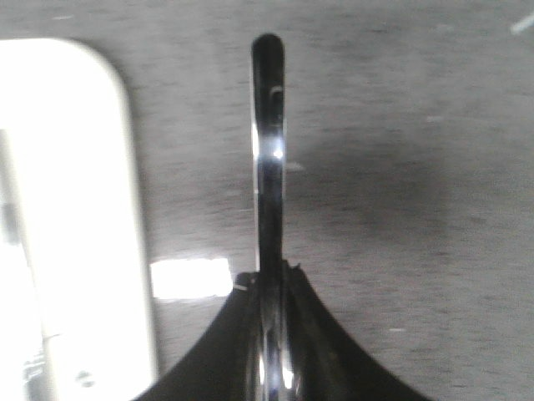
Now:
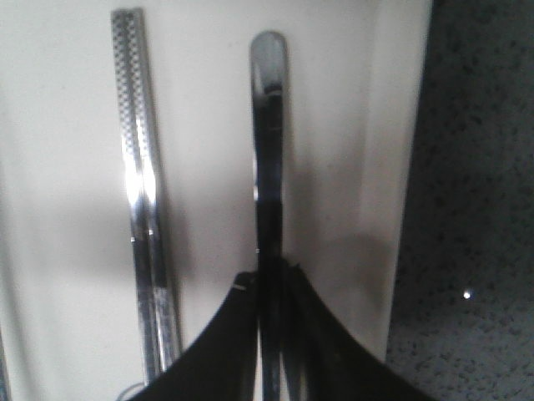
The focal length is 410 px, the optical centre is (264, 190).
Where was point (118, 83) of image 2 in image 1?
out of view
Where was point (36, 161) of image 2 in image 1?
out of view
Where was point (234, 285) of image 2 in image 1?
on the gripper
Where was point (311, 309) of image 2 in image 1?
on the gripper
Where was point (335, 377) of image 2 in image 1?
on the gripper
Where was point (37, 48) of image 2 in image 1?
out of view
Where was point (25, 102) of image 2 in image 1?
out of view
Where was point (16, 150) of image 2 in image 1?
out of view
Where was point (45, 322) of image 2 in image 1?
out of view
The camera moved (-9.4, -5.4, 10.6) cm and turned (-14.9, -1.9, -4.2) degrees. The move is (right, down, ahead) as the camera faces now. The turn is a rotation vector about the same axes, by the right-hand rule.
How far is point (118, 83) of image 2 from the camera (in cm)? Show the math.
Match in image 1: out of view, so can't triangulate
Estimated depth ≈ 10.8 cm
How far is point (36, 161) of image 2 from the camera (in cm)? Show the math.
Match in image 1: out of view, so can't triangulate
Estimated depth ≈ 11.5 cm
